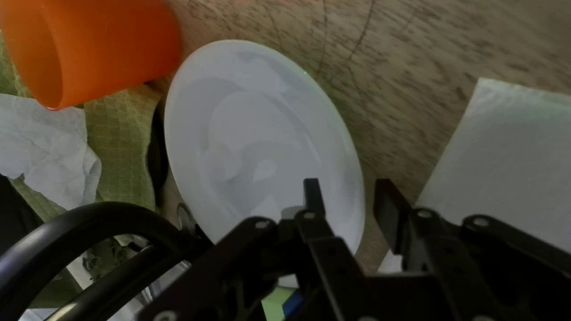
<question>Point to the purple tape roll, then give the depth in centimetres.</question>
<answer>no purple tape roll in this image</answer>
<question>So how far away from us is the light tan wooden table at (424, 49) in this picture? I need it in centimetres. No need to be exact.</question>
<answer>14 cm</answer>
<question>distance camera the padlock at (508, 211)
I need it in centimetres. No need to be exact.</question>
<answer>not in the image</answer>
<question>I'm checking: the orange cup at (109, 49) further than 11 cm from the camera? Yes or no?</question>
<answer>yes</answer>
